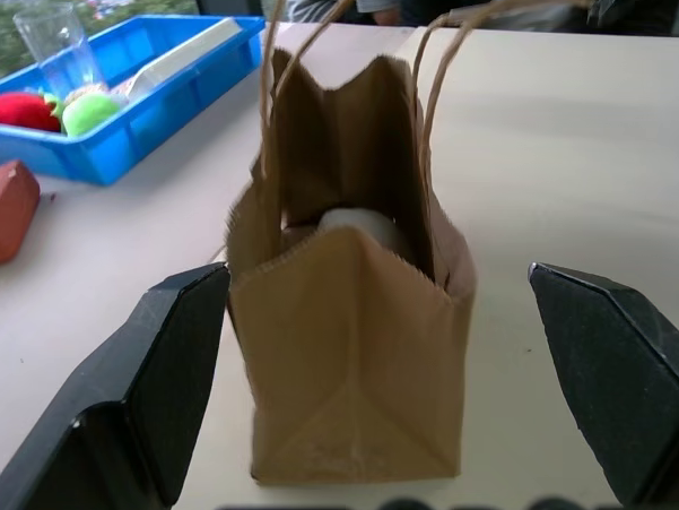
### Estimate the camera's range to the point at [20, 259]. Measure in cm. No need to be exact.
39 cm.

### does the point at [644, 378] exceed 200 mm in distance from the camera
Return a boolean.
False

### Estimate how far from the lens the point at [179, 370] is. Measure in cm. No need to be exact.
7 cm.

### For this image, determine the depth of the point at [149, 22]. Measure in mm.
686 mm from the camera.

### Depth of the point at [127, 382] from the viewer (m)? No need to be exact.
Somewhere near 0.06 m.

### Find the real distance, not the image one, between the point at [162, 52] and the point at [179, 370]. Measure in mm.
Close to 762 mm.

